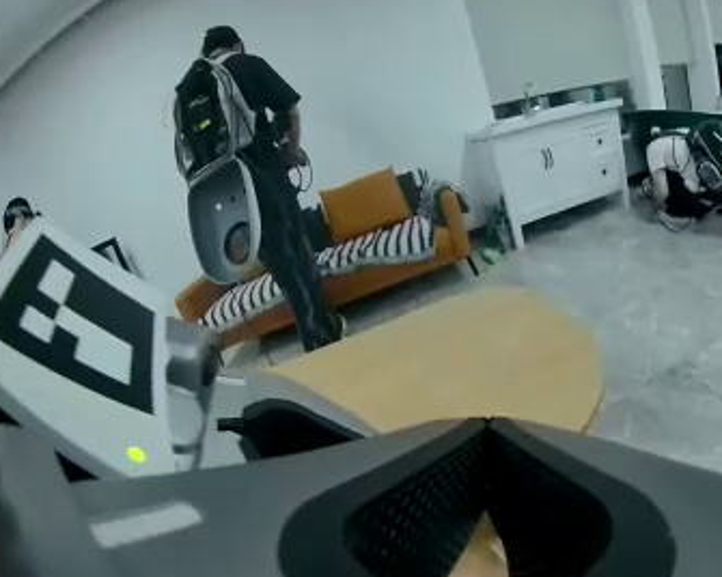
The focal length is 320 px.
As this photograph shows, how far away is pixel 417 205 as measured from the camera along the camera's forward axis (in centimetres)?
208.5

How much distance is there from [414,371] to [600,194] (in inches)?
76.59

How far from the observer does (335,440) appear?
0.518 feet

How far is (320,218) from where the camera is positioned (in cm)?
221.2

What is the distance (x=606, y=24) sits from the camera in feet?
5.34

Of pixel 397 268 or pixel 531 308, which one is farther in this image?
pixel 397 268

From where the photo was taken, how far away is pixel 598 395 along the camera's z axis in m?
0.34

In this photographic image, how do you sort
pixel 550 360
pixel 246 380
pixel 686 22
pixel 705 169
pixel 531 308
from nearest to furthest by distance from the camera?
pixel 246 380 < pixel 550 360 < pixel 531 308 < pixel 705 169 < pixel 686 22

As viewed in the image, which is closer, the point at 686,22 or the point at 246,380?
the point at 246,380

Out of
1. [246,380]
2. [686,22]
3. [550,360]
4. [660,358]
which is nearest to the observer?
[246,380]

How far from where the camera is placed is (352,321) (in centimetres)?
190.8

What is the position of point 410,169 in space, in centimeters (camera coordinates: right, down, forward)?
(30.2, -80.8, 213.2)

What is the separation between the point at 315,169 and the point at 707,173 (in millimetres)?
2288

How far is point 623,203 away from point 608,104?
72.1 centimetres

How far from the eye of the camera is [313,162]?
2163mm

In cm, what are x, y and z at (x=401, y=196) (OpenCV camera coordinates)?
(23.5, -56.9, 200.5)

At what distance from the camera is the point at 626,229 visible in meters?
1.45

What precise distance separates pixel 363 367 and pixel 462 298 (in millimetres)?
269

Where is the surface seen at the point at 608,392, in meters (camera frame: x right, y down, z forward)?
(0.667, 0.322, 0.722)

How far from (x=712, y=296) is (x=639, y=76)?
233.9 centimetres

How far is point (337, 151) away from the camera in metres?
2.13

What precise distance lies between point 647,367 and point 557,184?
1371 millimetres

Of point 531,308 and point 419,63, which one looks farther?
point 419,63
